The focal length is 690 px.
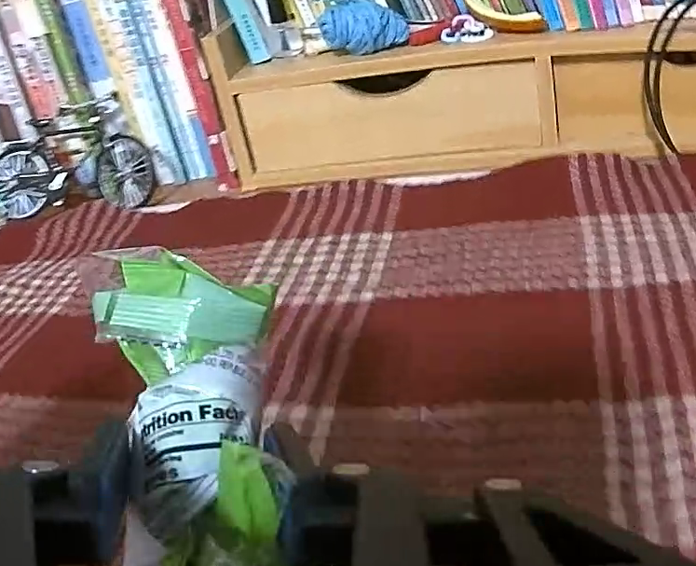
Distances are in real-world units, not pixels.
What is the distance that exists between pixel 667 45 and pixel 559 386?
0.30 meters

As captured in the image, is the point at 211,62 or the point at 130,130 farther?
the point at 130,130

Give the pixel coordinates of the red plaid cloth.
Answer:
(622, 328)

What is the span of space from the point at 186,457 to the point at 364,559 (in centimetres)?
5.7

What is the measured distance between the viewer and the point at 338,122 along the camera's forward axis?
1.730 feet

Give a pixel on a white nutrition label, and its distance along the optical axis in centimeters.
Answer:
[194, 411], 12.8 centimeters

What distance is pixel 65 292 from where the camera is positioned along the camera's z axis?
0.45 m

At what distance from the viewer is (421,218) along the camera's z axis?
446 mm

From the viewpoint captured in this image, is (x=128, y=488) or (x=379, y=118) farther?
(x=379, y=118)

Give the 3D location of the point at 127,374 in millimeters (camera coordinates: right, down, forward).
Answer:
(-117, 49, 356)

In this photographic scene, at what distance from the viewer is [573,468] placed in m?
0.26

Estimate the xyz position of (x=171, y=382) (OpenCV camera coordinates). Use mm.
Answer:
(-35, 20, 134)

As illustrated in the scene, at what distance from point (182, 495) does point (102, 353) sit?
0.28 m

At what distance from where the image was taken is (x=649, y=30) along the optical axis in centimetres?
46.3

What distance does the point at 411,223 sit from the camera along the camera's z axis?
1.451 ft

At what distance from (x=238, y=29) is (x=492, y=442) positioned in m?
0.41

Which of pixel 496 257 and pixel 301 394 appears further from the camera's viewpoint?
pixel 496 257

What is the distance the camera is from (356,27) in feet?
1.62

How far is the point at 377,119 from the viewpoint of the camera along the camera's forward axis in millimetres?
521
